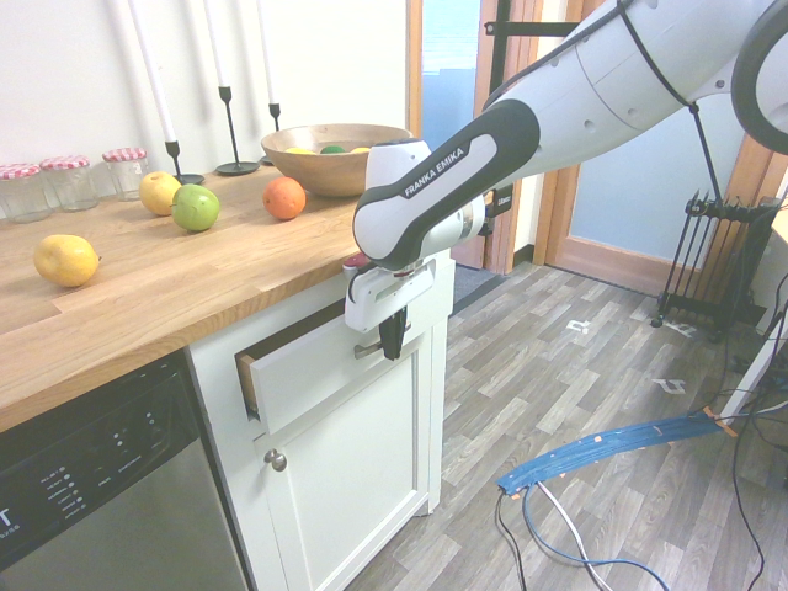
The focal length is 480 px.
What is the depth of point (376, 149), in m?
0.628
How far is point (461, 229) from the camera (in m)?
0.587
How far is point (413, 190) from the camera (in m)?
0.500
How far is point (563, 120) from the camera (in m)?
0.417
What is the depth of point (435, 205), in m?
0.491
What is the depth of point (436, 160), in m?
0.477
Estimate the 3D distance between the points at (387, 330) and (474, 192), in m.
0.346
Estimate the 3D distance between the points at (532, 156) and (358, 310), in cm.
32.4
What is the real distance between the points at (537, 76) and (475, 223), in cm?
20.7
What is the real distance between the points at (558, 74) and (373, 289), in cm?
35.9
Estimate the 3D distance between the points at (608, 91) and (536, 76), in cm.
6.5
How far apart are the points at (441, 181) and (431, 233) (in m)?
0.067
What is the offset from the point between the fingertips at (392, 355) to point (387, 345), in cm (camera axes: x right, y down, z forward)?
-0.8, -1.9, -2.1
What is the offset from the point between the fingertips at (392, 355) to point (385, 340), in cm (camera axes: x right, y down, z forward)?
-1.0, -2.7, -2.7
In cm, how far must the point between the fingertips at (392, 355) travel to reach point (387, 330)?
6.2
